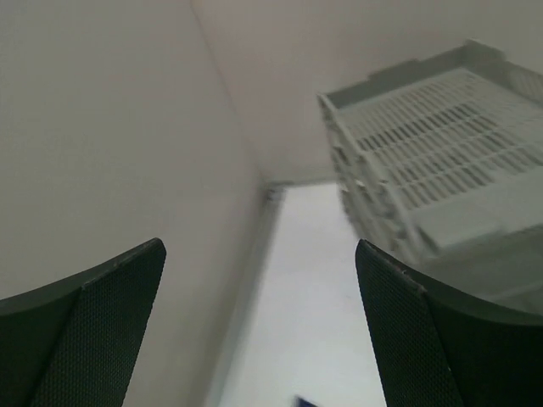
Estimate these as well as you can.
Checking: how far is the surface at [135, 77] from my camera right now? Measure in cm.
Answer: It's about 42 cm away.
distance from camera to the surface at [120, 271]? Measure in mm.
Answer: 107 mm.
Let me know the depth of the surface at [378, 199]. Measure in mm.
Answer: Close to 344 mm.
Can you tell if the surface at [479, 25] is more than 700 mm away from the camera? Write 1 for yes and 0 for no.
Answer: 0
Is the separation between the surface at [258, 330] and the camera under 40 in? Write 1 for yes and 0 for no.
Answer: 1
